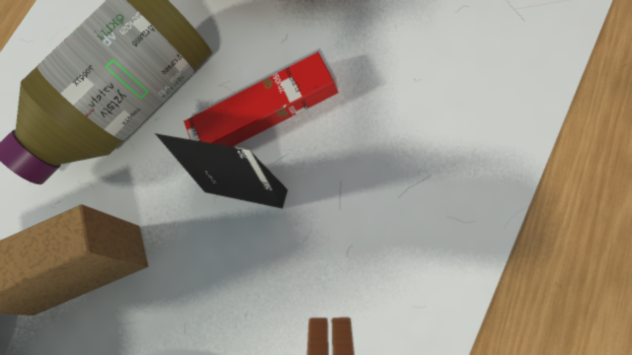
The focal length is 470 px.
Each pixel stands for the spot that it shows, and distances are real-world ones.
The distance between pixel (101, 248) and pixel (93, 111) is 71 millimetres.
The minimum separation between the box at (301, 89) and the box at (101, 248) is 51 millimetres.
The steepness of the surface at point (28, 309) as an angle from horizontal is 90 degrees.
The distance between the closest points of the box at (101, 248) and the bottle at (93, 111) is 36 millimetres.
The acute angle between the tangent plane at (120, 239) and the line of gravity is 0 degrees.
